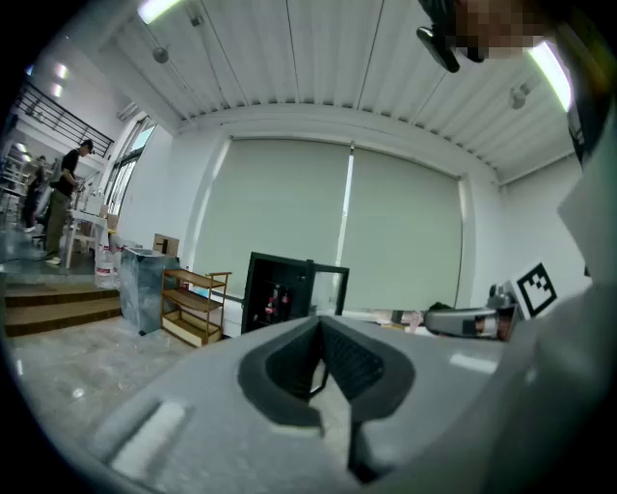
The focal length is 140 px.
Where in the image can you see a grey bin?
(146,287)

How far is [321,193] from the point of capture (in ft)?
5.184

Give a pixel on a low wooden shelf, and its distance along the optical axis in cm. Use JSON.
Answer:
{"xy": [198, 306], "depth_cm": 108.3}

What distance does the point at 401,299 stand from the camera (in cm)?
145.6

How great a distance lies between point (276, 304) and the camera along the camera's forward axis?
1.008m

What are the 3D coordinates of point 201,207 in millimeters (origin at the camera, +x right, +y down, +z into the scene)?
(-1383, -461, 1504)

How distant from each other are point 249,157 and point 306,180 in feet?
2.772

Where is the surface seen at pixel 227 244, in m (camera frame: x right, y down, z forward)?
(-1.001, -0.008, 1.542)

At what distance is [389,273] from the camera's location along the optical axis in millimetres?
1484

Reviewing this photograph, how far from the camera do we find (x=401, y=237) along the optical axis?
151.5cm

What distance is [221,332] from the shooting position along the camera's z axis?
1.238m

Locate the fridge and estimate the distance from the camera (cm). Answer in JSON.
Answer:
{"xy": [281, 298], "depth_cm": 102.6}

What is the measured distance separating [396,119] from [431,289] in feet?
7.006

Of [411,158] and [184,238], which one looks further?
[411,158]

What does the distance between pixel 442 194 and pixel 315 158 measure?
1.794 metres

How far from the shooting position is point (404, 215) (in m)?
1.536

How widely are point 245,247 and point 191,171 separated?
1.267m

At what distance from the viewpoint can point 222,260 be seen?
152.7 cm
